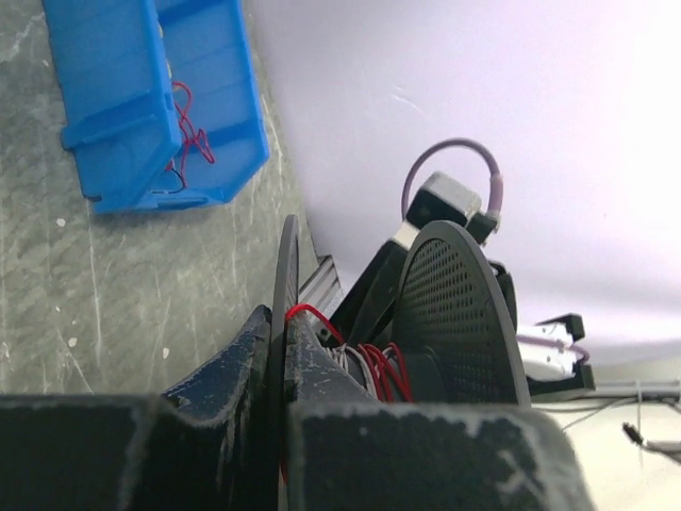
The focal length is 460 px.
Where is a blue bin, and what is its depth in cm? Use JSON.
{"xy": [112, 52], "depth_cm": 34.5}
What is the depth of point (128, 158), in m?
0.351
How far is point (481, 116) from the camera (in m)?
0.722
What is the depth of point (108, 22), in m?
0.344
